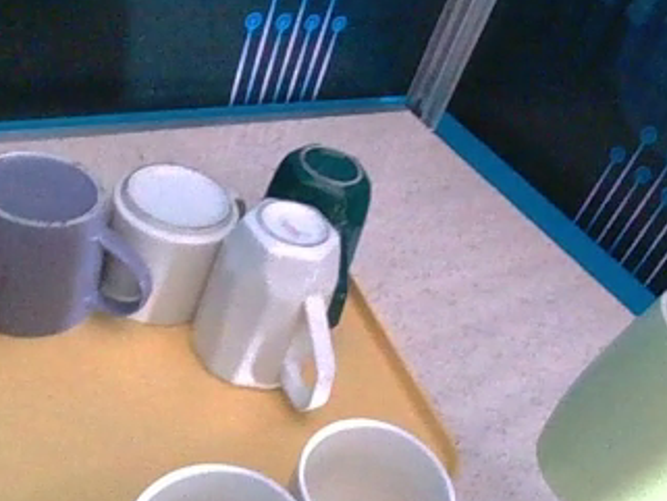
**Question:** Say the depth of the green mug at [659, 433].
**Answer:** around 13.6 inches

**Question:** how far away is the spot at pixel [478, 9] from the green mug at [659, 433]
**Answer:** around 27.5 inches

**Question:** Give the depth of the spot at pixel [308, 456] relative to the camera.
**Answer:** around 15.9 inches

**Question:** What's the distance from my viewpoint to the spot at pixel [287, 25]?
**Answer:** around 32.9 inches

**Question:** Need the farther of the spot at pixel [611, 53] and the spot at pixel [514, 447] from the camera.
**Answer:** the spot at pixel [611, 53]

**Question:** The spot at pixel [190, 408] is how far from the spot at pixel [287, 25]?
**Answer:** around 17.9 inches

**Question:** In terms of distance to the camera, which is greater: the spot at pixel [478, 9] or the spot at pixel [77, 138]?
**Answer:** the spot at pixel [478, 9]

**Question:** In three-dimensional space, how far apart are the spot at pixel [77, 138] and the spot at pixel [308, 456]?
**Answer:** around 16.6 inches

